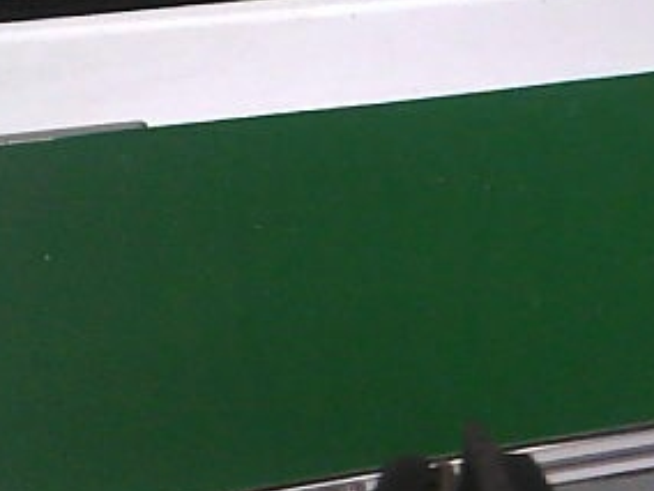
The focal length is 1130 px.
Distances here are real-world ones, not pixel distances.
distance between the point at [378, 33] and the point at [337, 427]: 27.9 centimeters
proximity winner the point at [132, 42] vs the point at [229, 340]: the point at [229, 340]
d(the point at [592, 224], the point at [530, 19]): 21.7 centimeters
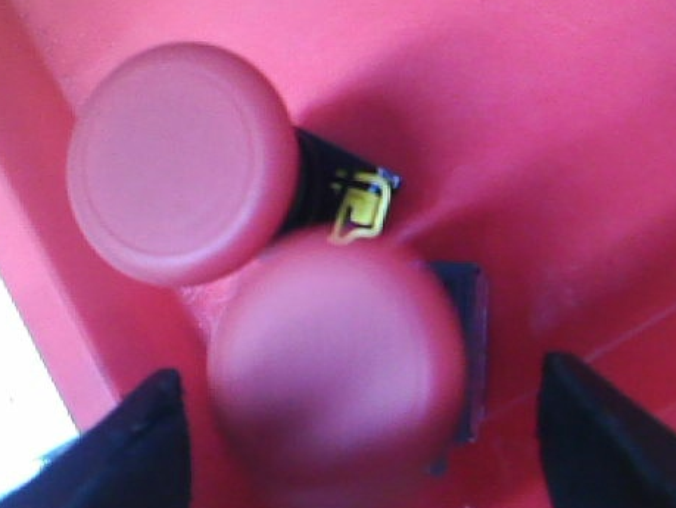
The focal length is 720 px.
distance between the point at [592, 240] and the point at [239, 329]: 9.4 centimeters
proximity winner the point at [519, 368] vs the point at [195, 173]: the point at [195, 173]
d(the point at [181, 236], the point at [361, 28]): 9.6 centimeters
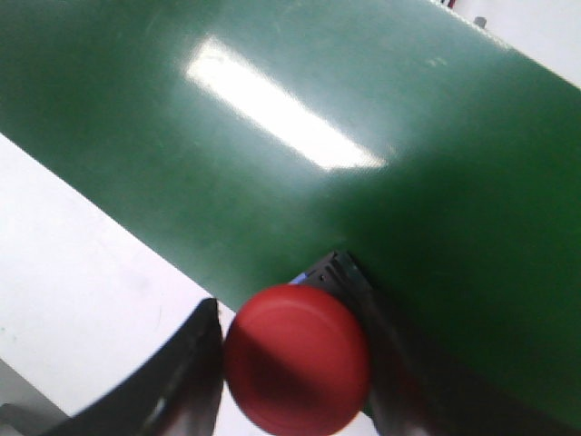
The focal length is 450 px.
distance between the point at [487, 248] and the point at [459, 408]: 11.7 centimeters
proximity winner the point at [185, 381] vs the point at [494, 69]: the point at [185, 381]
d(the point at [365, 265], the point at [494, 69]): 8.8 centimeters
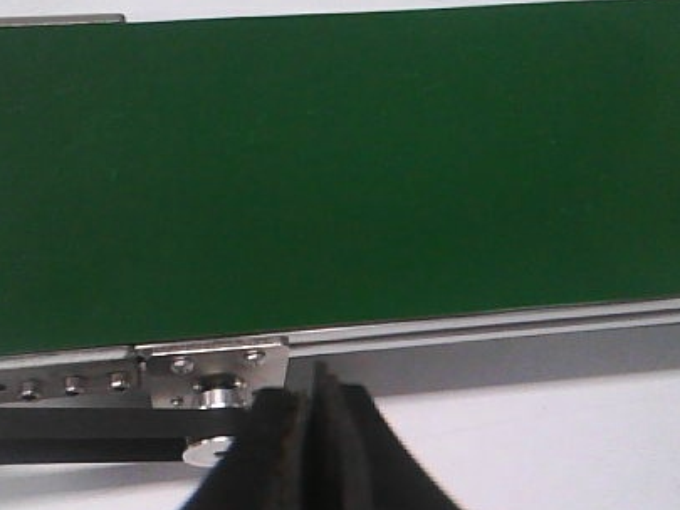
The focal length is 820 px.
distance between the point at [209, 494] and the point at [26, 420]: 19.8 centimeters
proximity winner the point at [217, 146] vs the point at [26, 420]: the point at [26, 420]
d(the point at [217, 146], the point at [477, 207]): 10.2 centimeters
